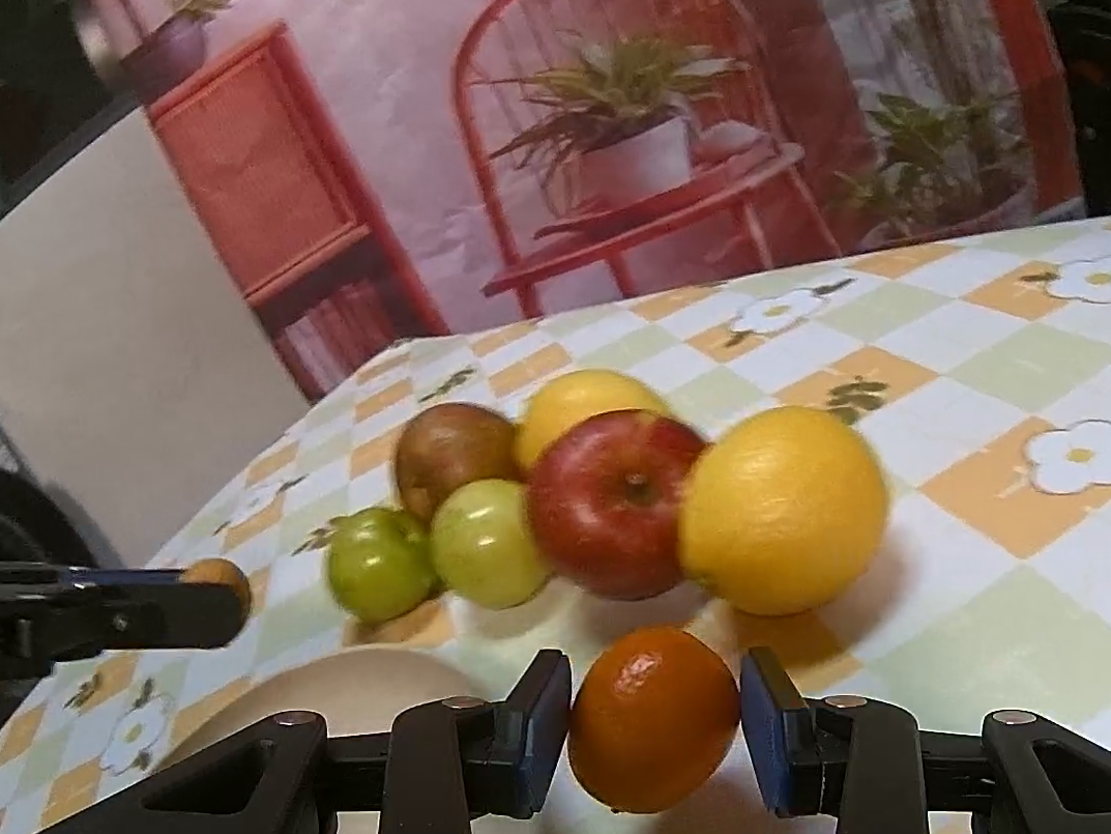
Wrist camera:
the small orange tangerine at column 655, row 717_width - 30 millimeters
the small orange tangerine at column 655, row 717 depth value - 131 millimeters
